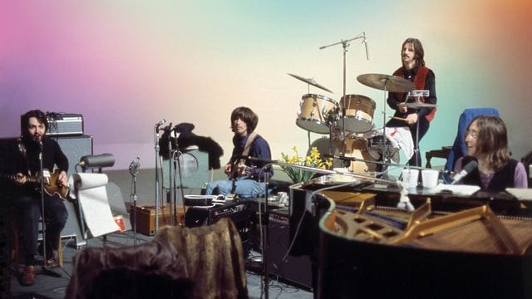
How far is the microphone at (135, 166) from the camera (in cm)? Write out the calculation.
Edge pixels: (138, 156), (131, 175)
Physical span across the view ≈ 17.1 cm
Apparent span = sqrt((138 - 131)^2 + (175 - 156)^2) = 20 px
Focal length ≈ 580 px
Distance from the camera = focal length * physical span / apparent span = 580 * 17.1 / 20 = 495.9 cm
